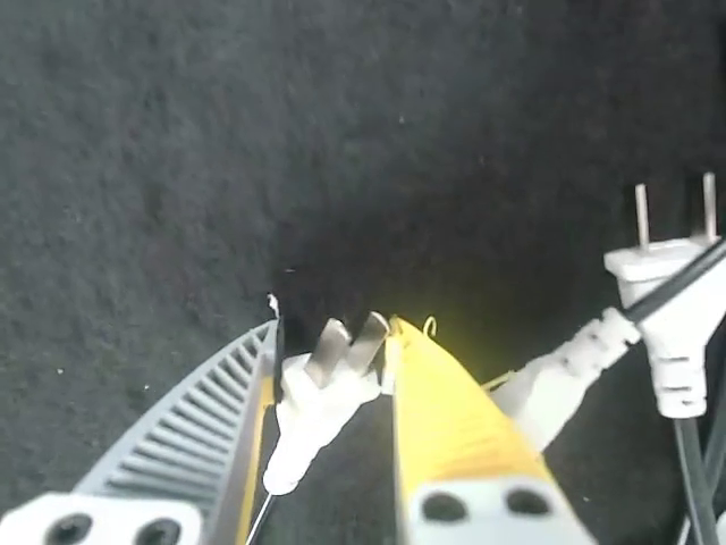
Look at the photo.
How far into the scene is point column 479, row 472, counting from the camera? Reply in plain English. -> About 8.5 centimeters.
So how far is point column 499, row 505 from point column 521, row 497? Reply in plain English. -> About 0.5 centimeters, straight-line.
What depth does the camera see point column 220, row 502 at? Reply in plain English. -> I'd estimate 8.0 centimeters.
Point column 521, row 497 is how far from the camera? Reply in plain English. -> Somewhere near 7.9 centimeters.
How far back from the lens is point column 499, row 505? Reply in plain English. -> 7.6 centimeters or so.
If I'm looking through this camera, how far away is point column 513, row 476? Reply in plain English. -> 8.3 centimeters, roughly.
